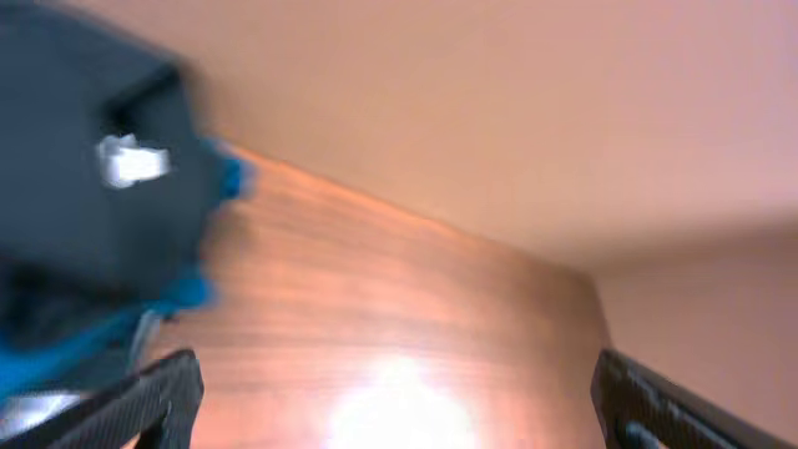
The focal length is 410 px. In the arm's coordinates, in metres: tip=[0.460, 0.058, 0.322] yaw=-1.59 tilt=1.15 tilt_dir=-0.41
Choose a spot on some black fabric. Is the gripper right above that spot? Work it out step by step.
Black fabric: at (86, 225)
Spot straight below the gripper: (116, 434)
Offset right in the image ≈ -0.070 m
Offset up in the image ≈ 0.071 m
Image right, in the arm's axes = (cos(yaw), sin(yaw)) = (cos(-1.59), sin(-1.59)) = (-0.019, -1.000)
Image up, in the arm's axes = (-sin(yaw), cos(yaw)) = (1.000, -0.019)
Move = offset right * image right + offset up * image up = -0.070 * (-0.019, -1.000) + 0.071 * (1.000, -0.019) = (0.072, 0.069) m
Goal = tip + move = (0.460, 0.058) + (0.072, 0.069) = (0.532, 0.127) m
Distance to move = sqrt(0.072^2 + 0.069^2) = 0.100 m
Lined up (within 0.02 m)? 0.100 >= 0.02, so no
